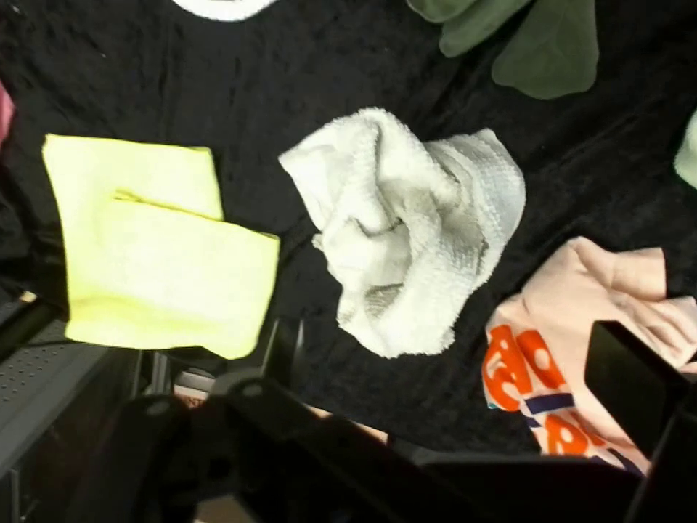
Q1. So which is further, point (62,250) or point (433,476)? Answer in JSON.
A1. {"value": "point (62,250)"}

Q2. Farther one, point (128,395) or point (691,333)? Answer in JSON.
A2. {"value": "point (128,395)"}

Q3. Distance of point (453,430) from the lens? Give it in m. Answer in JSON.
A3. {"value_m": 0.527}

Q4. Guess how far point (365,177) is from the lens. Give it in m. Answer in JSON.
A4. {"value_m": 0.348}

